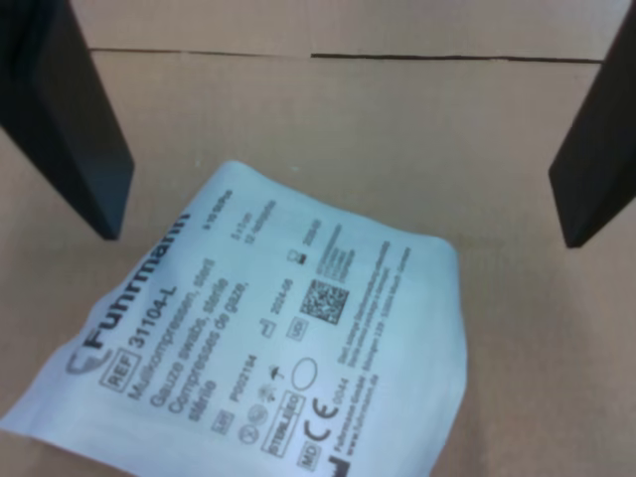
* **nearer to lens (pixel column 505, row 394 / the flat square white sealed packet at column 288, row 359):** the flat square white sealed packet at column 288, row 359
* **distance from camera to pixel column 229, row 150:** 18 centimeters
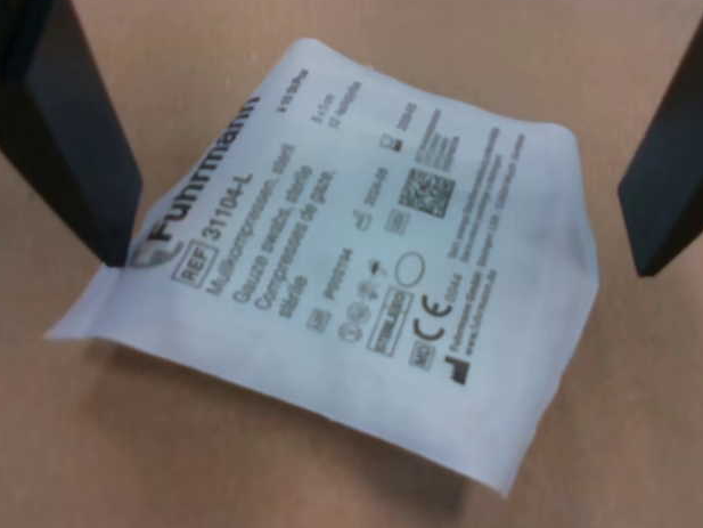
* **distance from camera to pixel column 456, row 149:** 13 centimeters
